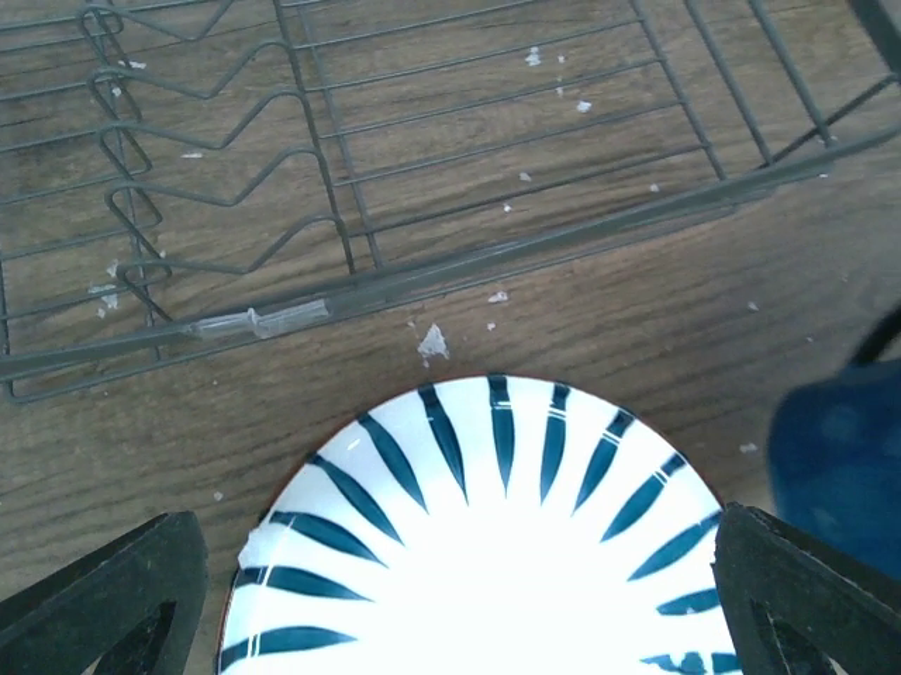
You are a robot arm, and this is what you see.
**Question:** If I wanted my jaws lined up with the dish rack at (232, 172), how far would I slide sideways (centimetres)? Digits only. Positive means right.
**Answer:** -12.1

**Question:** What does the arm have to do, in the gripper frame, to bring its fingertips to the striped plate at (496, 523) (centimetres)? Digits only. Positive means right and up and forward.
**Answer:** [1.5, -8.6, 9.7]

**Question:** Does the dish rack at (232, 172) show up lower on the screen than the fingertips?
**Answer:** no

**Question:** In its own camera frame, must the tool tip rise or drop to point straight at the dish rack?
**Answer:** up

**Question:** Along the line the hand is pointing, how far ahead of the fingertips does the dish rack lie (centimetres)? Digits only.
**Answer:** 23.5

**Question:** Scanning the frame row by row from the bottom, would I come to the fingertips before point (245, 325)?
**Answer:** yes

